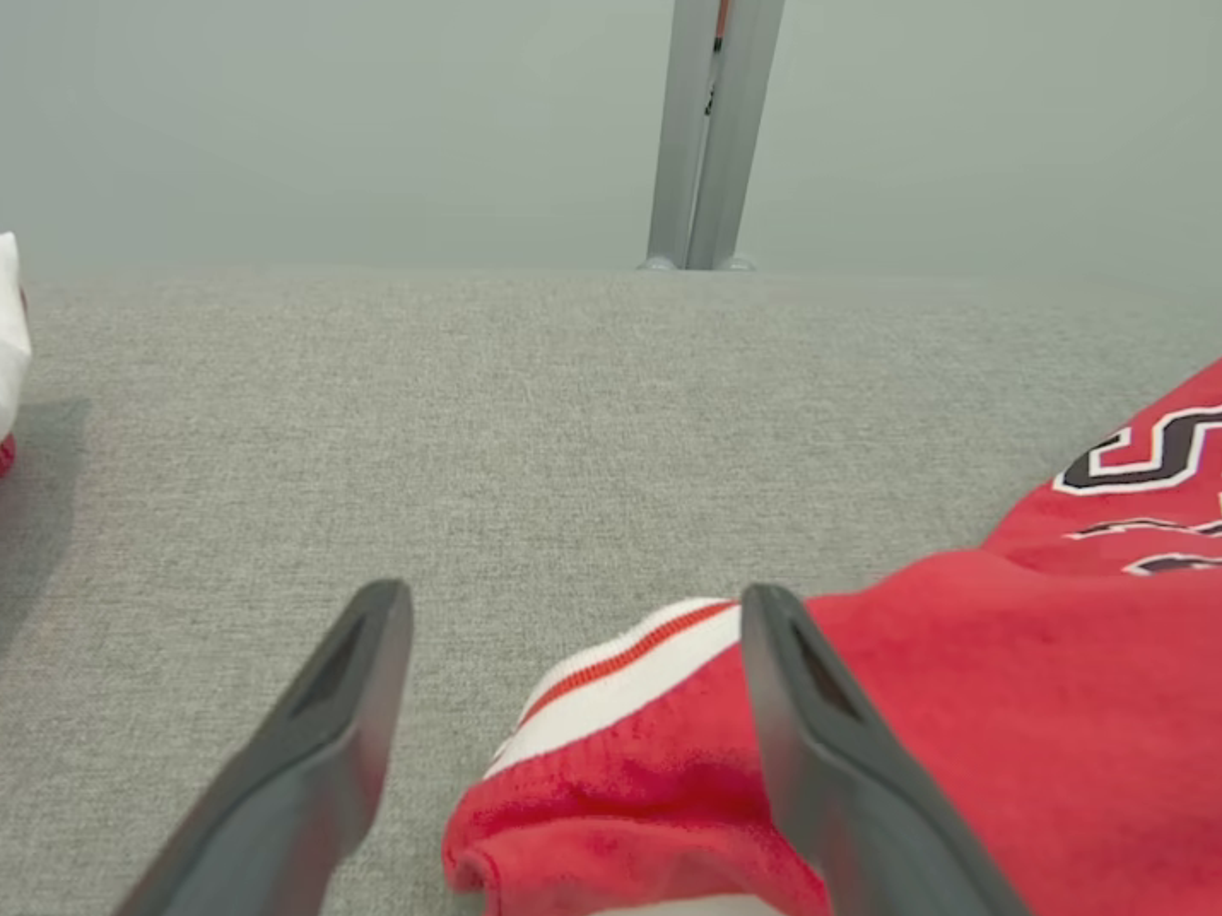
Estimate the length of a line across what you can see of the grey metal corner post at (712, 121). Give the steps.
Real size ~ 7.3 cm
Opposite edges: (663, 116), (760, 127)
Size in pixels = sqrt((760 - 663)**2 + (127 - 116)**2) = 98 px
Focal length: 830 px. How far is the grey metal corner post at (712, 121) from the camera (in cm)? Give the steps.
Depth = focal length * real size / size in pixels = 830 * 7.3 / 98 = 61.8 cm
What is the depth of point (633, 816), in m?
0.12
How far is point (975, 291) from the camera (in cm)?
34.9
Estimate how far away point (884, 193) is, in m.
0.65
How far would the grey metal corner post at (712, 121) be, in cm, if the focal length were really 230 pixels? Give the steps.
Depth = focal length * real size / size in pixels = 230 * 7.3 / 98 = 17.1 cm
